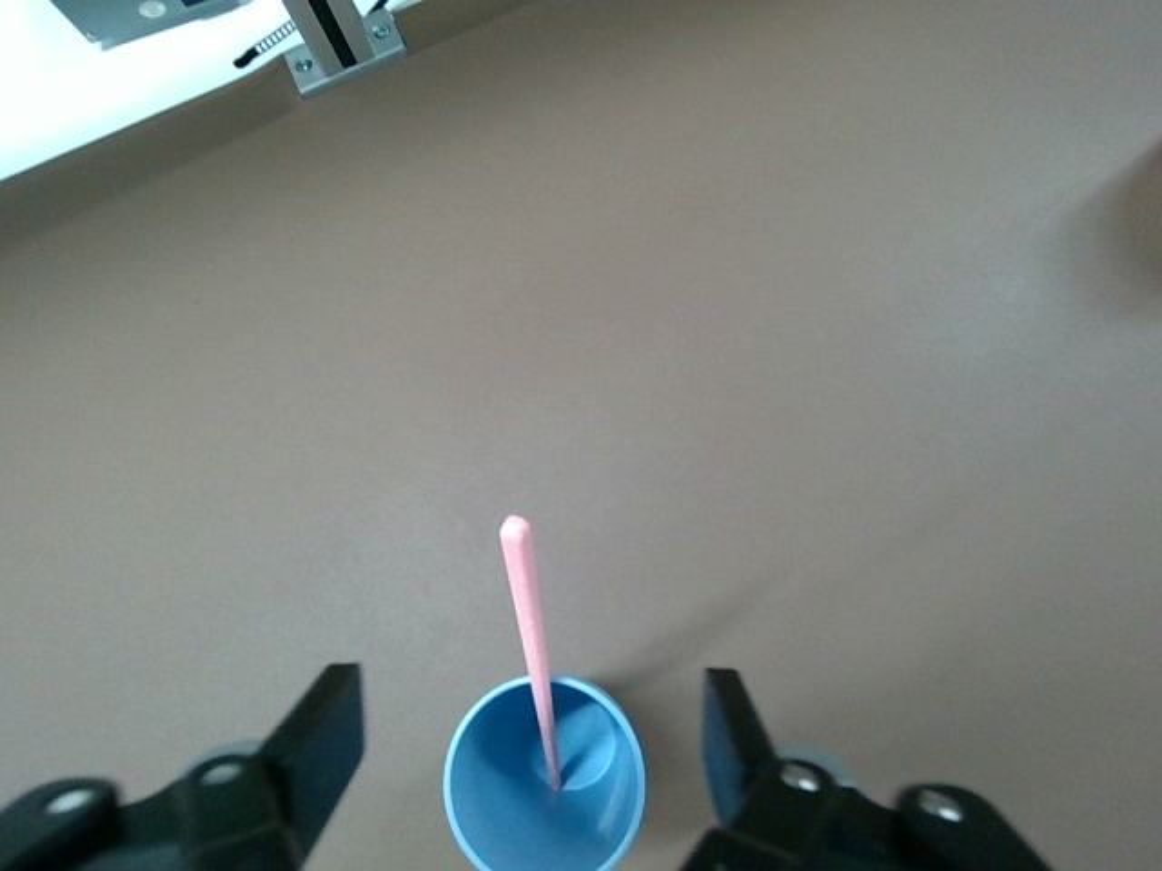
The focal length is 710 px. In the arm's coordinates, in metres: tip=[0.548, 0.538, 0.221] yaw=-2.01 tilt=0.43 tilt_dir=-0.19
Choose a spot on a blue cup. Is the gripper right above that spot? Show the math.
Blue cup: at (514, 824)
Spot straight below the gripper: (611, 671)
Offset right in the image ≈ -0.041 m
Offset up in the image ≈ -0.065 m
Image right, in the arm's axes = (cos(yaw), sin(yaw)) = (cos(-2.01), sin(-2.01)) = (-0.425, -0.905)
Image up, in the arm's axes = (-sin(yaw), cos(yaw)) = (0.905, -0.425)
Move = offset right × image right + offset up × image up = -0.041 × (-0.425, -0.905) + (-0.065) × (0.905, -0.425) = (-0.041, 0.065) m
Goal = tip + move = (0.548, 0.538) + (-0.041, 0.065) = (0.507, 0.603) m
Length of the move = √((-0.041)² + 0.065²) = 0.077 m
Lined up (within 0.02 m)? 0.077 ≥ 0.02, so no
